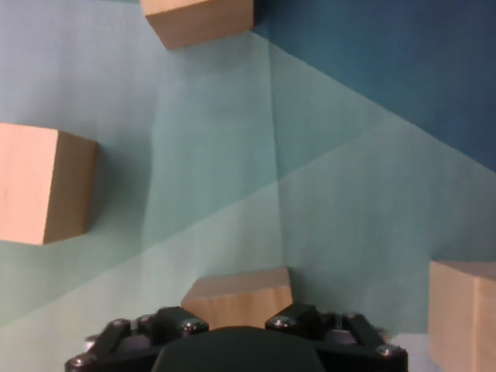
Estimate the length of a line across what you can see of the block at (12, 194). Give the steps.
Real span ≈ 5.9 cm
Edge pixels: (7, 239), (22, 126)
Span in the image = √((22 − 7)² + (239 − 126)²) = 114 px
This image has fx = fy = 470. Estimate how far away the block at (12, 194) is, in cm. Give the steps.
Distance = focal length × real span / span in the image = 470 × 5.9 / 114 = 24.3 cm
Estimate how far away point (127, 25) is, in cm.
30.1
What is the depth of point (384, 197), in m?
0.296
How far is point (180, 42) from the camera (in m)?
0.291
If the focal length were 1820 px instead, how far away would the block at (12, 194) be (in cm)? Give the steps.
Distance = focal length × real span / span in the image = 1820 × 5.9 / 114 = 94.2 cm
